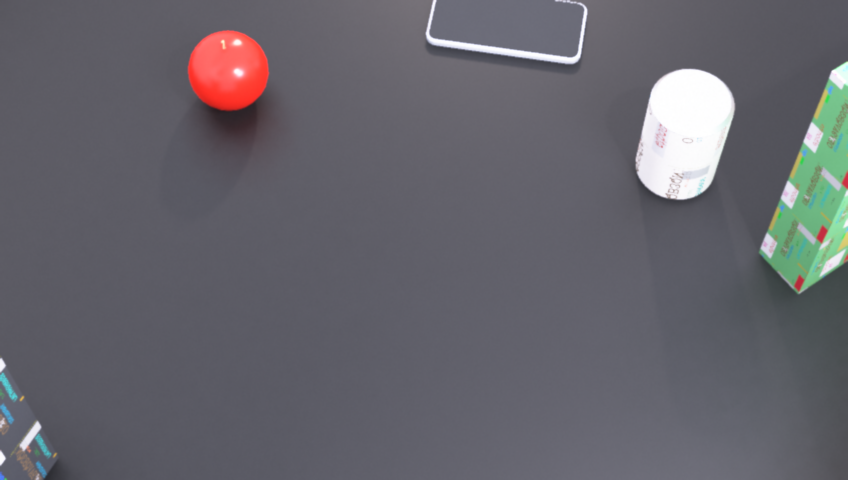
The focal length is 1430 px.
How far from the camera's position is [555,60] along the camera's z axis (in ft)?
4.641

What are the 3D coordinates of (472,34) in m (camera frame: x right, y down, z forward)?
(0.048, -0.205, 1.425)

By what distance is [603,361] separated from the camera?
1250 mm

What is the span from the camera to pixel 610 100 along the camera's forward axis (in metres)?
1.394

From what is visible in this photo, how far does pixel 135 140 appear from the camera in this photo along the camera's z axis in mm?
1370

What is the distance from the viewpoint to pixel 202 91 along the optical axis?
1.347m

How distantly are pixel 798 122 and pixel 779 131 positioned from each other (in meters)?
0.022

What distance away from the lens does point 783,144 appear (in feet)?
4.488

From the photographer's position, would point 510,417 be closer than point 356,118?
Yes

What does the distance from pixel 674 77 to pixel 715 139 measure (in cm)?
6.7

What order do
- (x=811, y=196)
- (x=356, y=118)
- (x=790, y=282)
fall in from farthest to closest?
(x=356, y=118) > (x=790, y=282) > (x=811, y=196)

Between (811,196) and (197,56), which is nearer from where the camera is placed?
(811,196)

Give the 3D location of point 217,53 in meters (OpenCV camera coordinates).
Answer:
(-0.193, -0.175, 1.336)

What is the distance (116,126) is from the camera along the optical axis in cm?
137.8

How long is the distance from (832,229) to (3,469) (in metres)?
0.701

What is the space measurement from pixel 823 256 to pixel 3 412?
694mm

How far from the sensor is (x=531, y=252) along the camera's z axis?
4.287ft
